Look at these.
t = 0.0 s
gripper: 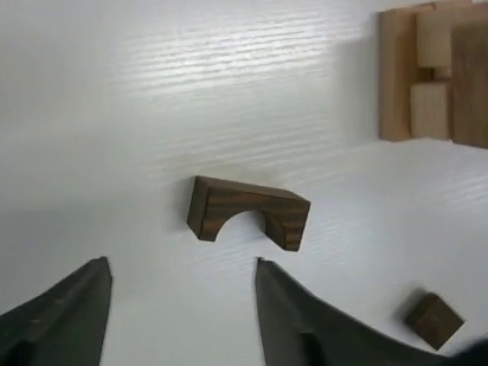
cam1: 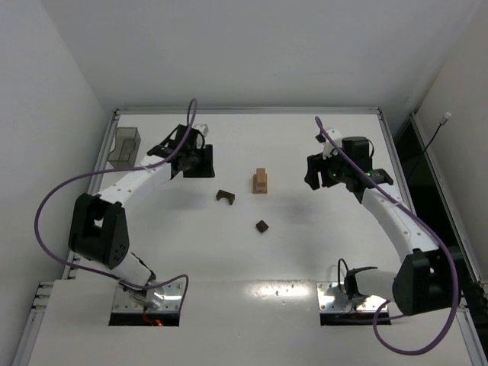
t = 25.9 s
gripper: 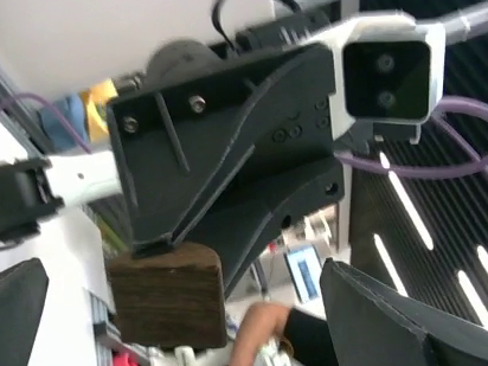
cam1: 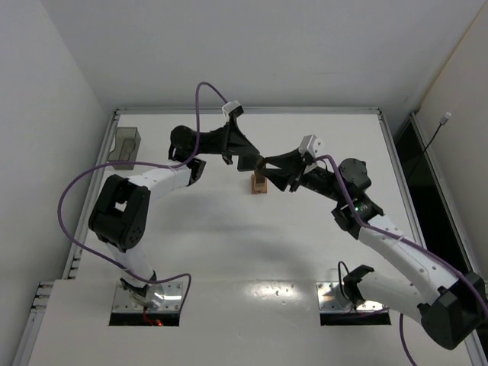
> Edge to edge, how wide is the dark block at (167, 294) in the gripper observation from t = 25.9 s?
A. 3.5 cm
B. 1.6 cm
A
